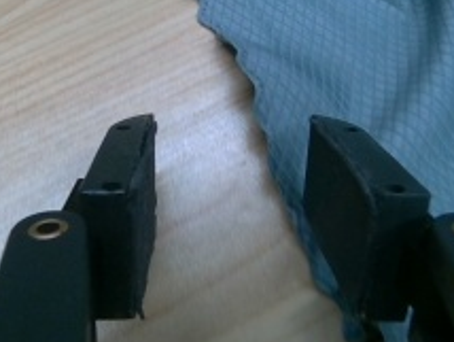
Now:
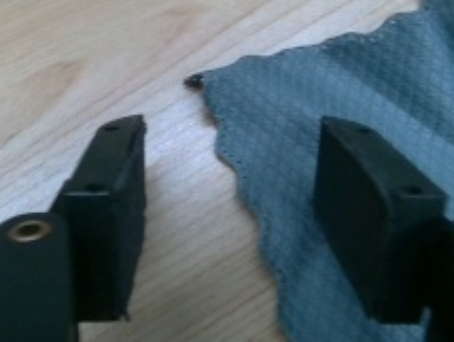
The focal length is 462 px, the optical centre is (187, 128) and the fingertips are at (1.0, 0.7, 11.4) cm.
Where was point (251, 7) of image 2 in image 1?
out of view
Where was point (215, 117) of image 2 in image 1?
out of view
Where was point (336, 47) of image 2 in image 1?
out of view
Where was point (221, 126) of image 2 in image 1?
[202, 1]
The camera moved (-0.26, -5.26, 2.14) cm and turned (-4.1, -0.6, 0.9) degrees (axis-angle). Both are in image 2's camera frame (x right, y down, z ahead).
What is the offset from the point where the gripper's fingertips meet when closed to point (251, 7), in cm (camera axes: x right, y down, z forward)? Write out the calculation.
In image 1: out of view, so can't triangulate
Estimated depth ≈ 13.4 cm
Right of the camera = (x − centre x) × depth ÷ focal length = (251 − 187) × 13.4 ÷ 462 = 1.9 cm
Down from the camera = (y − centre y) × depth ÷ focal length = (7 − 128) × 13.4 ÷ 462 = -3.5 cm
From the fingertips = (right, down, depth) − fingertips = (1.9, -3.5, 13.4) − (1.0, 0.7, 11.4) = (0.9, -4.2, 2.0) cm
Would the fingertips close on that exact spot? no
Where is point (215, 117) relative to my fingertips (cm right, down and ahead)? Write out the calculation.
In image 1: out of view, so can't triangulate
Estimated depth ≈ 12.0 cm
Right of the camera = (x − centre x) × depth ÷ focal length = (215 − 187) × 12.0 ÷ 462 = 0.7 cm
Down from the camera = (y − centre y) × depth ÷ focal length = (117 − 128) × 12.0 ÷ 462 = -0.3 cm
From the fingertips = (right, down, depth) − fingertips = (0.7, -0.3, 12.0) − (1.0, 0.7, 11.4) = (-0.3, -1.0, 0.6) cm
Would the fingertips close on that exact spot? maybe
